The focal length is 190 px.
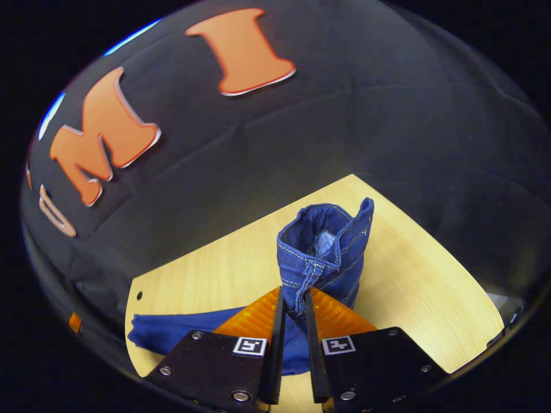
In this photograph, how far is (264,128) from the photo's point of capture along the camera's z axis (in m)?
0.384

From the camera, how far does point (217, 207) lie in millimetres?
461

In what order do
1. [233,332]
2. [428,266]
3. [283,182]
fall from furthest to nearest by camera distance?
[283,182] > [428,266] > [233,332]

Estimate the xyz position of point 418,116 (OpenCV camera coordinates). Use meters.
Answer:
(0.406, -0.305, 0.353)

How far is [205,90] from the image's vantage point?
28.6 centimetres

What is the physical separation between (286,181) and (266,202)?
8.2 centimetres

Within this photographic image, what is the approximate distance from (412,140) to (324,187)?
0.319m

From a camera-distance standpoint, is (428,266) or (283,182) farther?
(283,182)

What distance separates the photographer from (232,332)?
0.237 feet

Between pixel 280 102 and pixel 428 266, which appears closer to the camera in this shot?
pixel 428 266

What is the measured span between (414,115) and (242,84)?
0.469 m

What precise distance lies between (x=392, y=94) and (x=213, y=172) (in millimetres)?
537

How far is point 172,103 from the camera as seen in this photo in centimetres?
28.2

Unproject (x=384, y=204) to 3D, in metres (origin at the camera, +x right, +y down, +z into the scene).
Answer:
(0.247, -0.007, 0.366)

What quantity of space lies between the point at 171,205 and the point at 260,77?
397 mm

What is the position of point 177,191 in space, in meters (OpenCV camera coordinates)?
(-0.243, -0.042, 0.410)

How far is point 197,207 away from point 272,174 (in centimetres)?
21.7

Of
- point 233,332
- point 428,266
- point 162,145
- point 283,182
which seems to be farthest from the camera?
point 283,182

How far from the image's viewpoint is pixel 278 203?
49.9cm

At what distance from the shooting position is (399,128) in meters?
0.389

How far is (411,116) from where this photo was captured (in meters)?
0.359

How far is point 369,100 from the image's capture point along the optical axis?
35.8cm

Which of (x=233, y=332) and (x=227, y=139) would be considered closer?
(x=233, y=332)
